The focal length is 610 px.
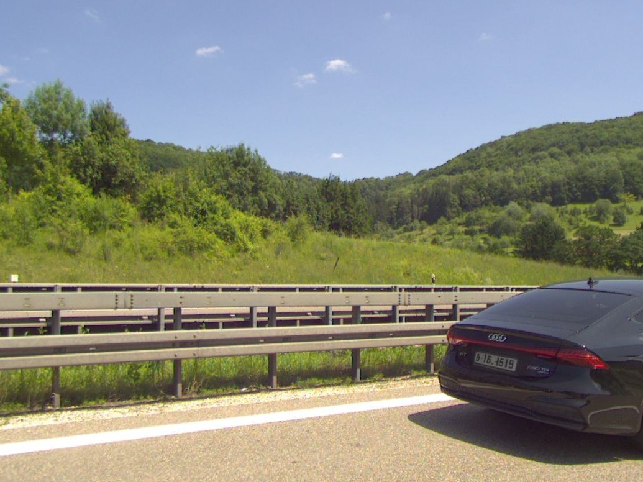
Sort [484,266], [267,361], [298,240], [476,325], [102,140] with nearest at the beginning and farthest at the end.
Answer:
[476,325]
[267,361]
[298,240]
[484,266]
[102,140]

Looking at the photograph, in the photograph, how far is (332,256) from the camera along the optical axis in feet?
123

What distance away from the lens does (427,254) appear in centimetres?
4205

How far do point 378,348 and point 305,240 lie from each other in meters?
29.3

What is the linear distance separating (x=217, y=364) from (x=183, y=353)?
123cm

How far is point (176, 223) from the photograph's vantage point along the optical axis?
33.5 m

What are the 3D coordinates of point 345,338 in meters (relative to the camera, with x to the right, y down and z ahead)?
(0.29, 1.20, 7.86)

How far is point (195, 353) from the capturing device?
682 cm

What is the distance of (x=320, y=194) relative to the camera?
73.5 metres

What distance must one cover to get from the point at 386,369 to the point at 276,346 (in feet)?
7.23

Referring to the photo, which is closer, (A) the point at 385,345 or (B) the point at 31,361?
(B) the point at 31,361

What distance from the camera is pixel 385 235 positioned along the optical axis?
43465mm

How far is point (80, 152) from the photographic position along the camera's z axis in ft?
157

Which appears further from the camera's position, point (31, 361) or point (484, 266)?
point (484, 266)

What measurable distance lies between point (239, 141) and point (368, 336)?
5772cm

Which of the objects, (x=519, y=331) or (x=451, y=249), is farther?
(x=451, y=249)

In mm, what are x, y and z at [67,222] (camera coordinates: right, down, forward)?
(-12537, -912, 29539)

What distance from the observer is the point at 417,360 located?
5254mm

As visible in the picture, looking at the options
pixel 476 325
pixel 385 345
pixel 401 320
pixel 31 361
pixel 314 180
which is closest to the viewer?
pixel 476 325

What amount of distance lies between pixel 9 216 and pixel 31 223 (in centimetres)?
114

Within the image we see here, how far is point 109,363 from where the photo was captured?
23.2 ft

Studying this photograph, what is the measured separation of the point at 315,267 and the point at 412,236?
616 inches

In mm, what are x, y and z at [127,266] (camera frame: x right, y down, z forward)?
(-9390, 1194, 29055)
